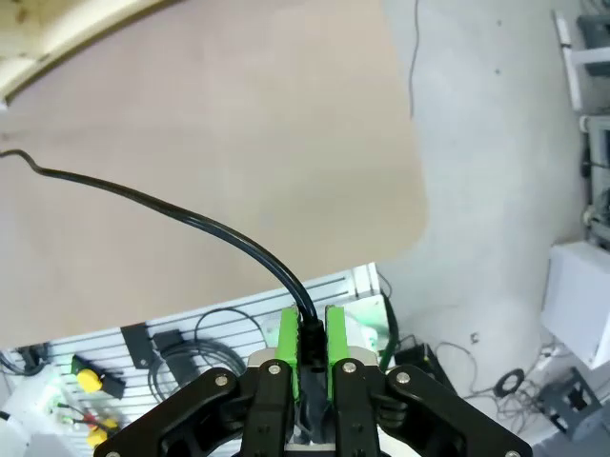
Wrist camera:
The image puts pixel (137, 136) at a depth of forty-one centimetres.
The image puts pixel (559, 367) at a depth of one hundred seventy-six centimetres.
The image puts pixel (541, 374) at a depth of one hundred seventy-six centimetres.
